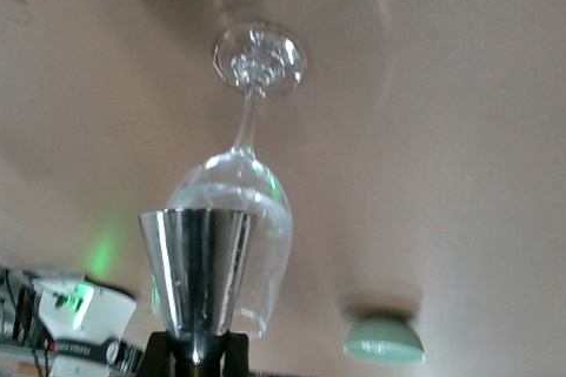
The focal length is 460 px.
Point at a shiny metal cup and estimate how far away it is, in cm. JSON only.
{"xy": [194, 246], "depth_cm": 13.5}
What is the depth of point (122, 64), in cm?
36.4
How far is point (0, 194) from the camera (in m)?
0.623
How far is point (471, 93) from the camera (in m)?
0.327
